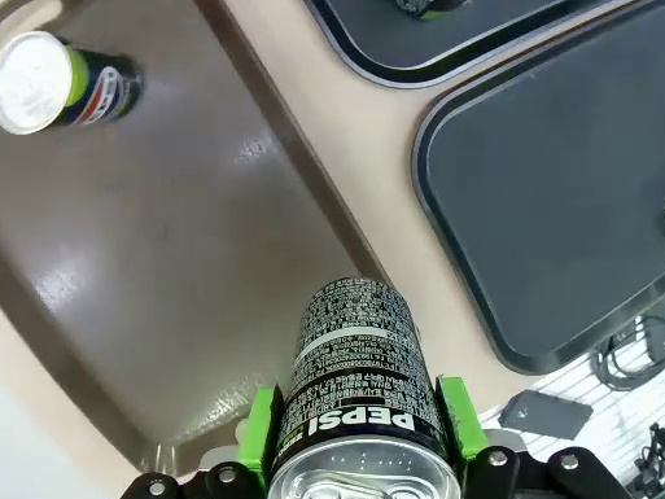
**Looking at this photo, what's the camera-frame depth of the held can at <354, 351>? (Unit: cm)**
13.7

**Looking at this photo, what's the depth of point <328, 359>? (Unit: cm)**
13.6

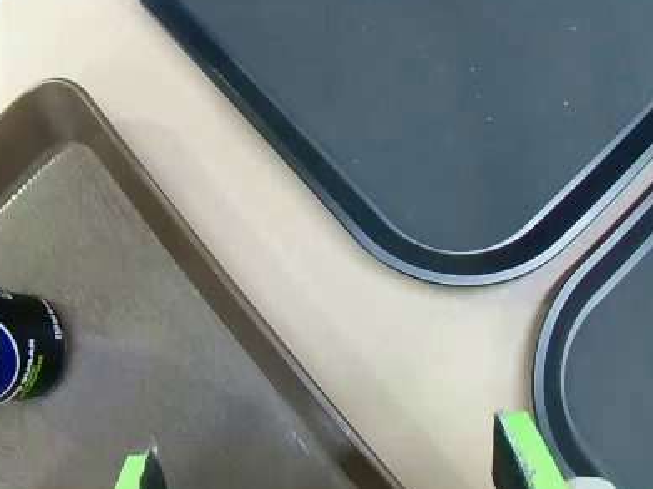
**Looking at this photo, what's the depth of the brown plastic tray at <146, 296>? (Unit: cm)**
25.3

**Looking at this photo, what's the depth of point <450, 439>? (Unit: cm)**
23.2

